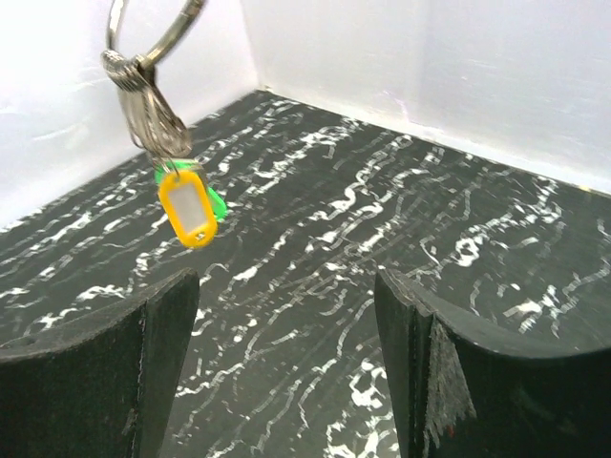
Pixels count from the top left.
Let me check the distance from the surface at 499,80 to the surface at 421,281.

approx. 308 millimeters

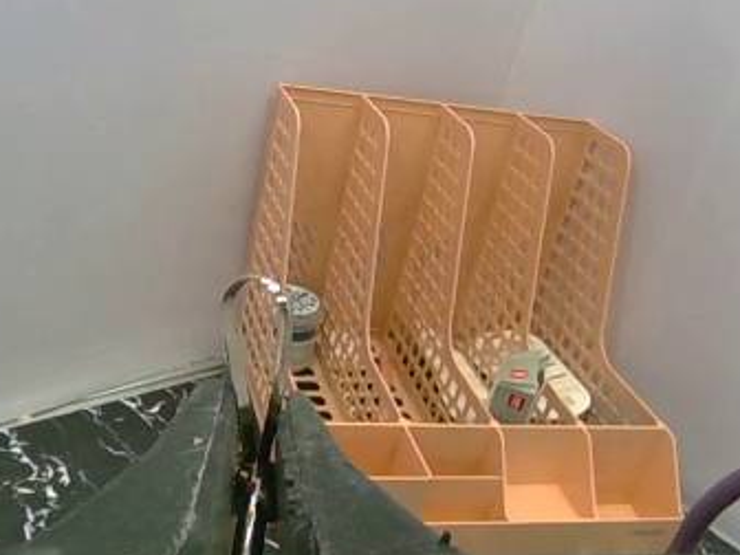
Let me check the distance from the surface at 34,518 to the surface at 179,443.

approx. 576 millimeters

